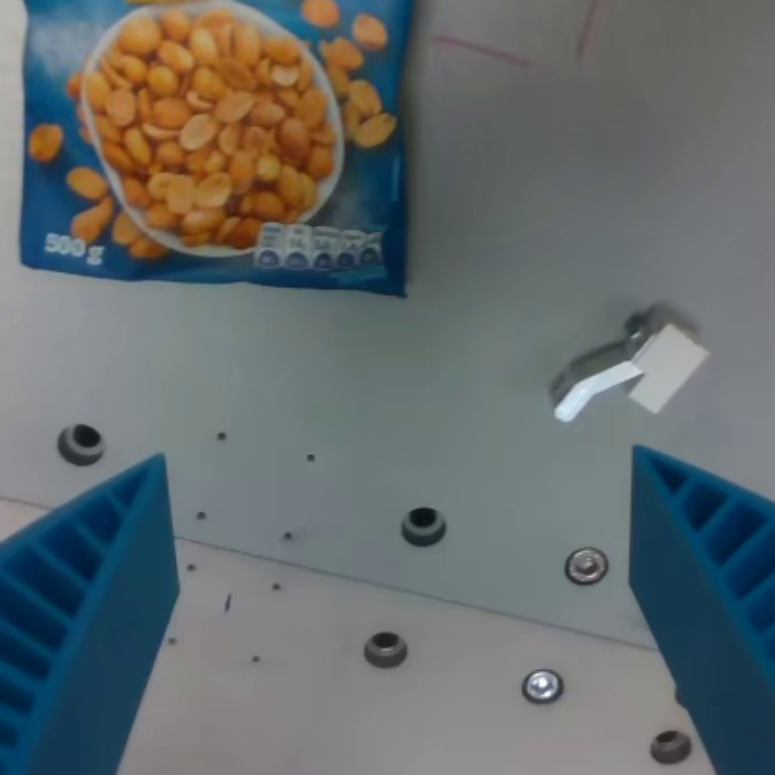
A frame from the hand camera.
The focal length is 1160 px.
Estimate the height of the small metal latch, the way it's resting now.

24 mm

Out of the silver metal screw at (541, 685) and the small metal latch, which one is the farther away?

The silver metal screw

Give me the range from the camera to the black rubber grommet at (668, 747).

519 mm

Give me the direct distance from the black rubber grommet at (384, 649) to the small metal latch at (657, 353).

176 mm

